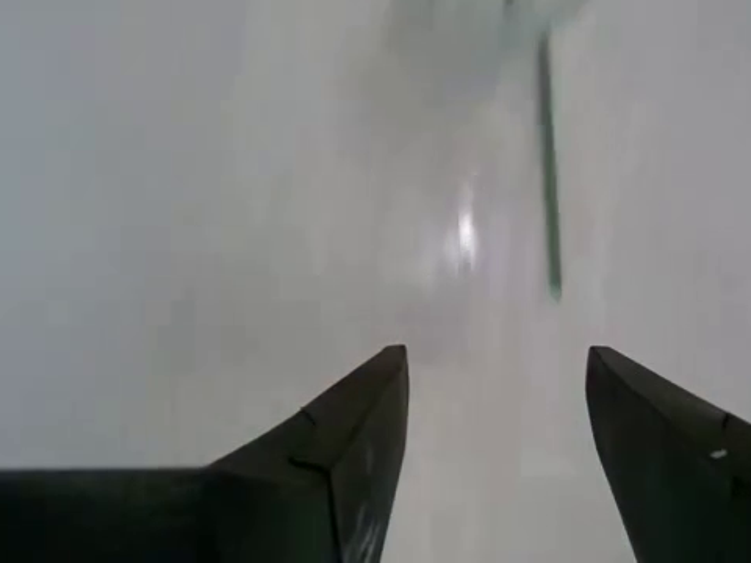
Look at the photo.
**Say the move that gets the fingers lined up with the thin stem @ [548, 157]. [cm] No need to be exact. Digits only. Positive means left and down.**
[-3, -3]

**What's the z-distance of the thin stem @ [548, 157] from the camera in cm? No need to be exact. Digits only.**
23

